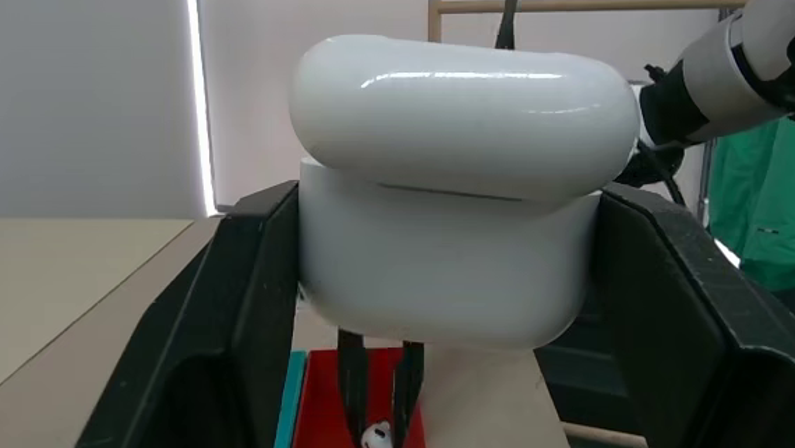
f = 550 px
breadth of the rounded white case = 5.0cm
